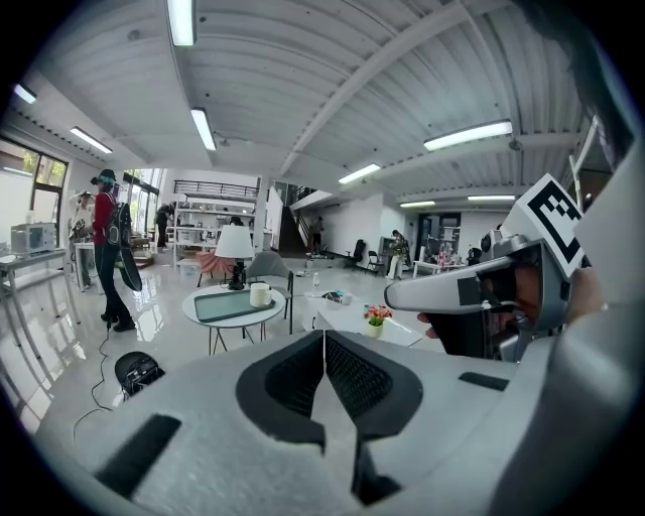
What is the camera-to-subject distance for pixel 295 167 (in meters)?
3.840

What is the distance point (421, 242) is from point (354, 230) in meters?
2.910

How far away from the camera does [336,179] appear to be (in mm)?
4516

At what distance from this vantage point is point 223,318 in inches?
19.33

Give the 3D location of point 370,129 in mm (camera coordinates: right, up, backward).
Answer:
(785, 2109, -2030)

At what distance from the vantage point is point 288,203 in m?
6.116

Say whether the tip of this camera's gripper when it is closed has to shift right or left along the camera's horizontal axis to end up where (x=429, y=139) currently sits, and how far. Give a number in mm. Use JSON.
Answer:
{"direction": "right", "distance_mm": 1458}

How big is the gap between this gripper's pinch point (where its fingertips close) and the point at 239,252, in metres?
0.770

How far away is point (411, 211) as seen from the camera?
551.1cm

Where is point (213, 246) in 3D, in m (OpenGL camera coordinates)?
(-2.601, 0.244, -3.160)

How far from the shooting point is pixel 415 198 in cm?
453.0

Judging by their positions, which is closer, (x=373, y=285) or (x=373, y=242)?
(x=373, y=285)

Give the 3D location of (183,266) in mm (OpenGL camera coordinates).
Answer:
(-3026, -216, -2641)

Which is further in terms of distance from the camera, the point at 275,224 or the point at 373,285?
the point at 275,224

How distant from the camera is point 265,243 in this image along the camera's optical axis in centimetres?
626.0

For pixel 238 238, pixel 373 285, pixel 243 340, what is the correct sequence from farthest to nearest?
pixel 373 285 > pixel 243 340 > pixel 238 238

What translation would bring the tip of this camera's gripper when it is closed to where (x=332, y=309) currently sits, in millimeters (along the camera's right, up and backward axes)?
(68, -389, -1113)

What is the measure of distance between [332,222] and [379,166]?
3885 mm

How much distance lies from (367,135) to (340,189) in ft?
8.771

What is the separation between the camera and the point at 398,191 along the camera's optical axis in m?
4.714

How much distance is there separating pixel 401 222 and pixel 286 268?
5.298m

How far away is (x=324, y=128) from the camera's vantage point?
7.081ft

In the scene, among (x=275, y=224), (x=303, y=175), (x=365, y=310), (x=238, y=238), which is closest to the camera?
(x=238, y=238)

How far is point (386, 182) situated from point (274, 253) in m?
4.112

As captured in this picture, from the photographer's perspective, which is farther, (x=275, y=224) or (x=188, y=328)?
(x=275, y=224)

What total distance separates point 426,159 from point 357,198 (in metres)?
3.242

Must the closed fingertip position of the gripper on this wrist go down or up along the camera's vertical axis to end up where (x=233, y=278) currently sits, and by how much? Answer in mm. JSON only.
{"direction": "down", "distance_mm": 75}
